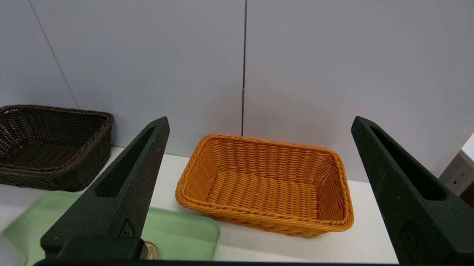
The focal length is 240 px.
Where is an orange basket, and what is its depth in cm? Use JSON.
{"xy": [266, 184], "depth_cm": 53.2}
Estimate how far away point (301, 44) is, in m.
0.404
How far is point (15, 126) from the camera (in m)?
0.597
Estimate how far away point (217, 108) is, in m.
0.511
